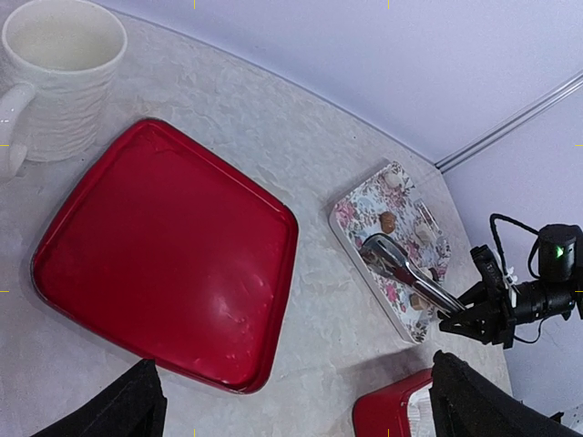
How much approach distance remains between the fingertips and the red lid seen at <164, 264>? Roughly 12 cm
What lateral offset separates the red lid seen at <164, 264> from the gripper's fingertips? Left by 9 cm
